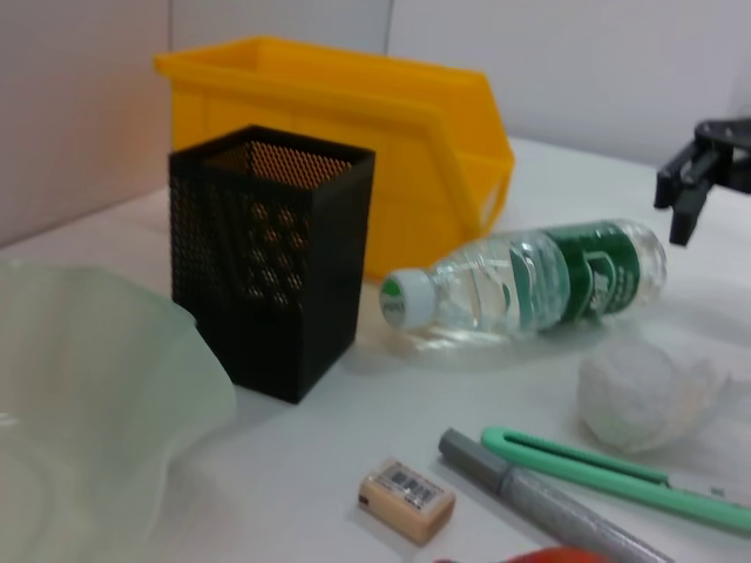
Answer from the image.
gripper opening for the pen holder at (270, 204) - 94 millimetres
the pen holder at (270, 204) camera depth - 301 millimetres
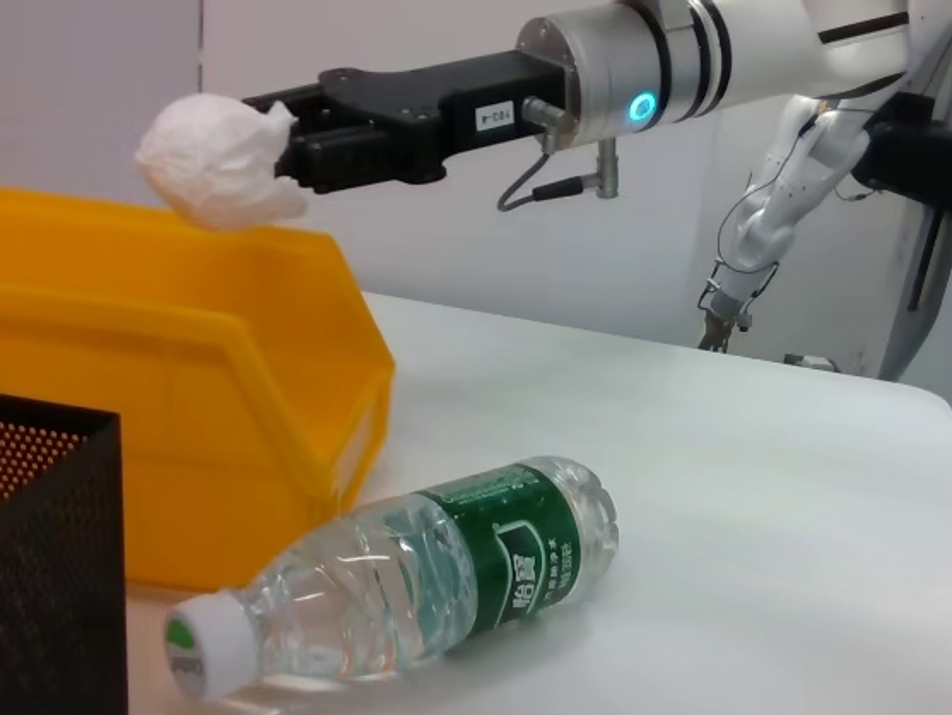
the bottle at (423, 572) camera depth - 356 millimetres
